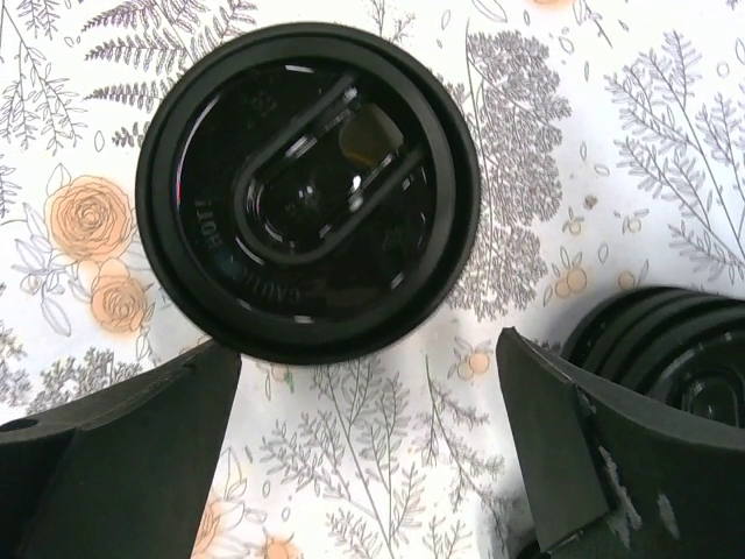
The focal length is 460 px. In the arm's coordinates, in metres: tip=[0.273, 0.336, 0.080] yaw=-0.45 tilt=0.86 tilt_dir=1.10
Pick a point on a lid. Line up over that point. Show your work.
Lid: at (309, 192)
Going straight down, the gripper lands at: (368, 343)
Offset right in the picture ≈ -0.016 m
Offset up in the picture ≈ 0.042 m
Picture right, in the arm's axes = (cos(yaw), sin(yaw)) = (cos(-0.45), sin(-0.45)) = (0.900, -0.435)
Picture up, in the arm's axes = (-sin(yaw), cos(yaw)) = (0.435, 0.900)
Move = offset right * picture right + offset up * picture up = -0.016 * (0.900, -0.435) + 0.042 * (0.435, 0.900) = (0.004, 0.045) m
New position = tip + move = (0.273, 0.336) + (0.004, 0.045) = (0.277, 0.381) m
Distance to move = sqrt(0.004^2 + 0.045^2) = 0.045 m
Lined up already (within 0.02 m)? 0.045 >= 0.02, so no
